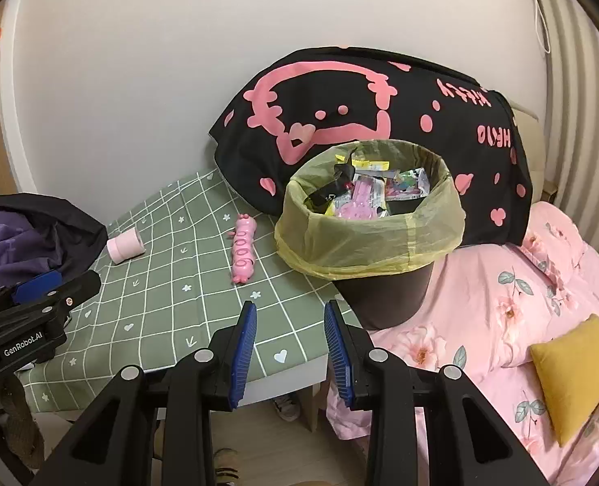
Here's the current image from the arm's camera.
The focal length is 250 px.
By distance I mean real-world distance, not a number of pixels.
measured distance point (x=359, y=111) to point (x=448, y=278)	15.7 inches
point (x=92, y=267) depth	15.1 inches
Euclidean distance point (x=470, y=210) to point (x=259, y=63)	27.1 inches
